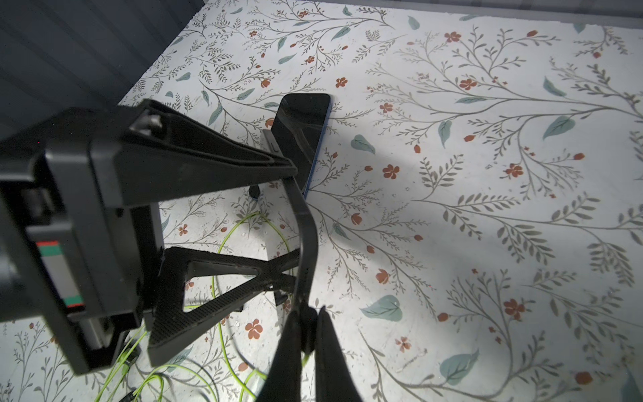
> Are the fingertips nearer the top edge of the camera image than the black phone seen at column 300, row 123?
no
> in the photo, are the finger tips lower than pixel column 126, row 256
yes
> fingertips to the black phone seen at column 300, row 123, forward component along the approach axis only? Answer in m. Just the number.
0.225
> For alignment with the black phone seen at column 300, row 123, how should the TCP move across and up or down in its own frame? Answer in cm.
left by 1.6 / up by 4.0
